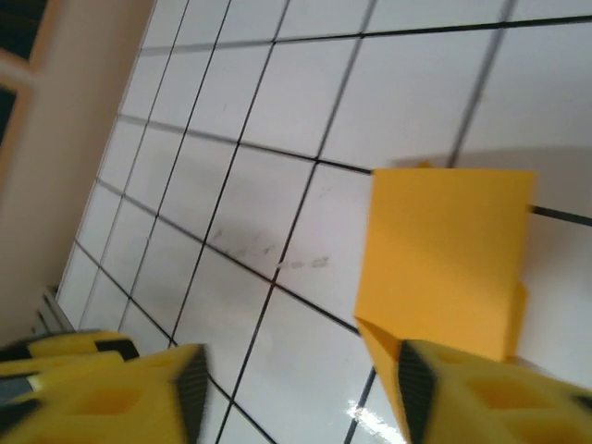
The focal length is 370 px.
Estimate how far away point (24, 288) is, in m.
0.571
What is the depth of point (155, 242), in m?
0.409
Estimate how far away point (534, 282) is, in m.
0.176
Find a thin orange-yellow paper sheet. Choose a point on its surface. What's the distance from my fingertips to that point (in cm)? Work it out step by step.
Where the fingertips would meet: pixel (303, 360), depth ≈ 9.3 cm
Thin orange-yellow paper sheet: pixel (447, 235), depth ≈ 19.1 cm
Forward = object depth - fingertip depth = 19.1 - 9.3 = 9.8 cm
Right of the fingertips ≈ 7.7 cm
Down from the fingertips ≈ -2.9 cm
Total distance = √(forward² + right² + down²) = √(9.8² + 7.7² + (-2.9)²) = 12.8 cm
